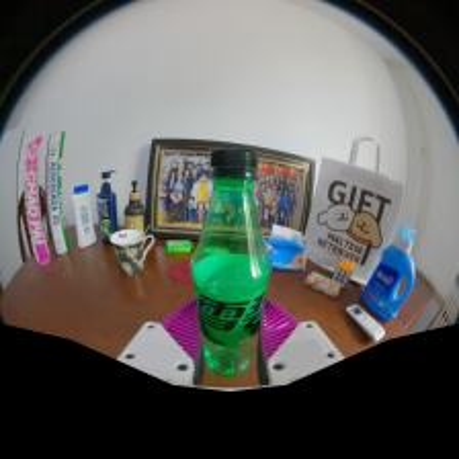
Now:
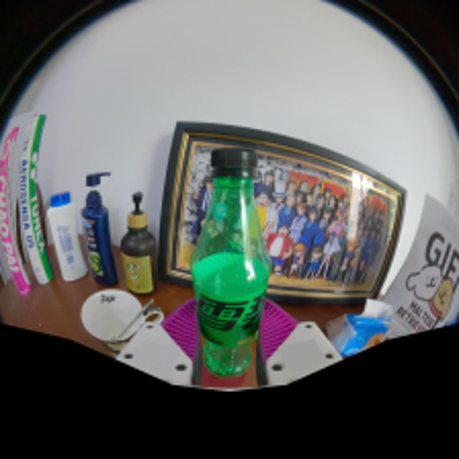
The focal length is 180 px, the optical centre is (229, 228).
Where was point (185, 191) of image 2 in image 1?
[159, 179]
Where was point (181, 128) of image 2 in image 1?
[155, 142]
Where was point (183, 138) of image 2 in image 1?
[156, 148]
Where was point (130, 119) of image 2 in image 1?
[119, 136]
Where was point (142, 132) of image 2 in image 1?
[128, 144]
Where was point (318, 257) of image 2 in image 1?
hidden
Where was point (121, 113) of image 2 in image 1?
[112, 132]
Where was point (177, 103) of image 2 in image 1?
[150, 125]
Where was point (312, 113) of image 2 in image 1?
[235, 121]
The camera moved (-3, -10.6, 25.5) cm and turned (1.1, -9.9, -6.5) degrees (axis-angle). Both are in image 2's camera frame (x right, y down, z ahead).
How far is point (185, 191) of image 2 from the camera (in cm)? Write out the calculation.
Same point in image 1: (159, 179)
Lens distortion: too large to triangulate
Depth ~ 35.2 cm
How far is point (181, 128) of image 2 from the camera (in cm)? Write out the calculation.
Same point in image 1: (155, 142)
Lens distortion: too large to triangulate
Depth ~ 30.7 cm
